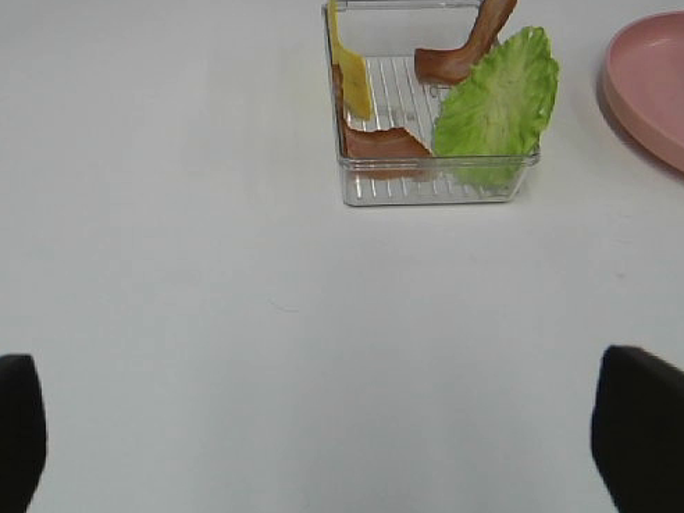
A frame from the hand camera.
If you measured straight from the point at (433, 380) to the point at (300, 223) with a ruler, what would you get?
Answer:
0.139 m
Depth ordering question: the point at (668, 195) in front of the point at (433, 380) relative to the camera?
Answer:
No
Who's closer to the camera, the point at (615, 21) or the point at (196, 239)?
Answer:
The point at (196, 239)
